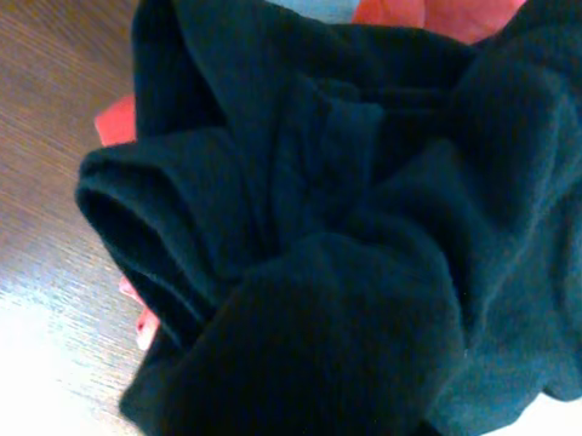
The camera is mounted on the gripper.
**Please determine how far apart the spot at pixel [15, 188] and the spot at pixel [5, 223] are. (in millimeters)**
They're about 22 mm apart.

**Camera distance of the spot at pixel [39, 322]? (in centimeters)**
It's about 24.4 cm away.

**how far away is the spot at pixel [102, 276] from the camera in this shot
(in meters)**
Its depth is about 0.241 m.

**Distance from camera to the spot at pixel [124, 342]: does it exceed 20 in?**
No.

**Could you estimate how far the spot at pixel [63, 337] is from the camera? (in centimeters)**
I'd estimate 24.6 cm.

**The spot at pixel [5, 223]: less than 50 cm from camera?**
Yes.

